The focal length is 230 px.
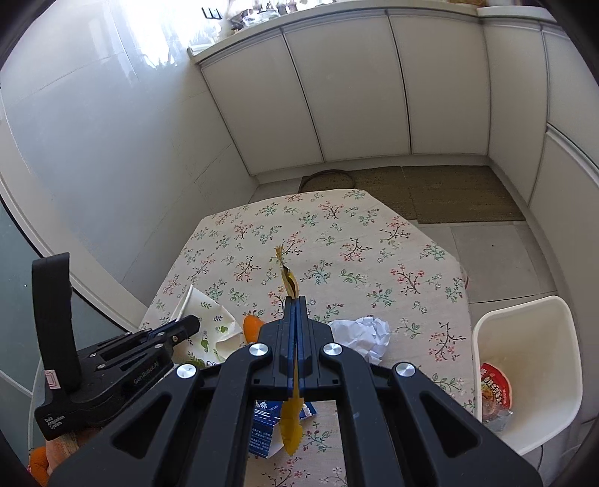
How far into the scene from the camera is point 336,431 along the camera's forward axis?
0.684 feet

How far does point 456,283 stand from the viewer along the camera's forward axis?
28.6 centimetres

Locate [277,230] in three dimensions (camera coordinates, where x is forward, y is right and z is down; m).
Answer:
(0.475, -0.036, -0.035)

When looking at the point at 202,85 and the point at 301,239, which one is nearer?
the point at 301,239

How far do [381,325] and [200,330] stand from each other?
0.206 meters

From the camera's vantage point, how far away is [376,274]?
34.5 cm

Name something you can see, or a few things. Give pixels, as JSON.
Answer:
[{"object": "white bin", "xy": [532, 360]}]

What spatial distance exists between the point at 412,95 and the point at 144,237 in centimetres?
107.7

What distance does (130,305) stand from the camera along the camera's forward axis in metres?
0.426

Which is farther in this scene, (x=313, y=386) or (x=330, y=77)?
(x=330, y=77)

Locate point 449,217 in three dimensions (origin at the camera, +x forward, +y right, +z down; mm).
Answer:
(690, 555, -110)

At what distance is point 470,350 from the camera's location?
21.3 cm

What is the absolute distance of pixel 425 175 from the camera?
34.30 inches

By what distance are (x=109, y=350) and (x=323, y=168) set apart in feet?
3.549

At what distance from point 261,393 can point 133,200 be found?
692 mm

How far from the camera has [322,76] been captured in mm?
708

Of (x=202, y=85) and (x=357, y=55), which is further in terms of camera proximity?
(x=202, y=85)

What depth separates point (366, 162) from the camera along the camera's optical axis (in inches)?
38.63
